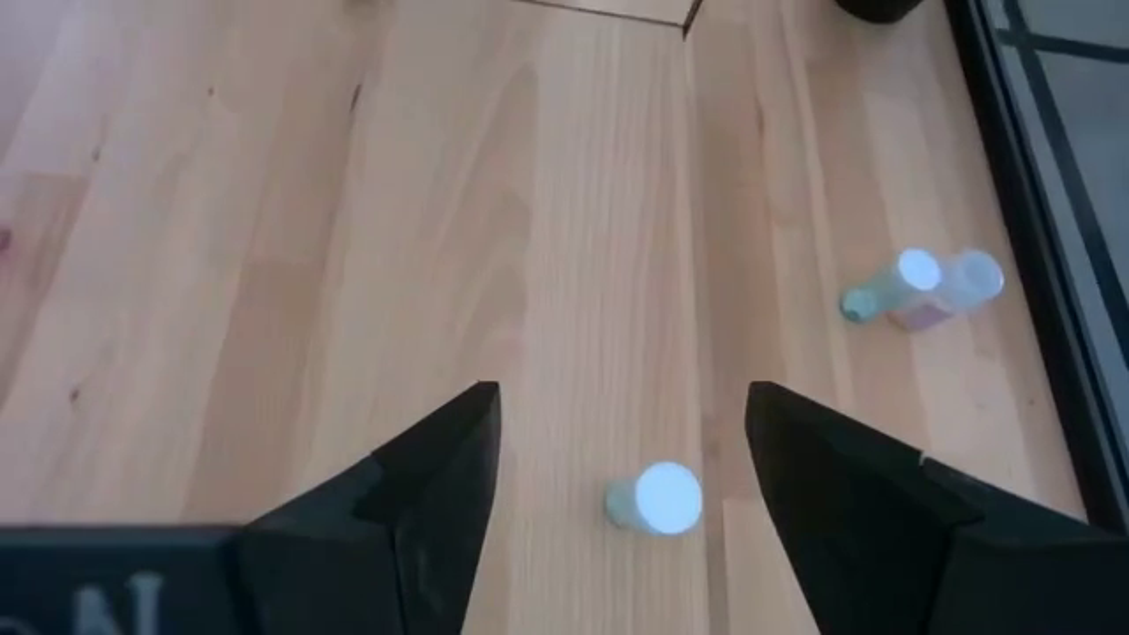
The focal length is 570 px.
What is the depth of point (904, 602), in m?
0.063
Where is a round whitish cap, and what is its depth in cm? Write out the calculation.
Position in the image: (667, 491)
Endpoints: (668, 463), (668, 533)
Apparent span = 533 - 463 = 70 px
Actual span: about 2.5 cm
Distance = focal length * actual span / apparent span = 570 * 2.5 / 70 = 20.4 cm
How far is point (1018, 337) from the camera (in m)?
0.397
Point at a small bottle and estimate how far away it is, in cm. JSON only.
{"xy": [971, 288], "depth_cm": 33.4}
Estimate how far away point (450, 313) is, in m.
0.288
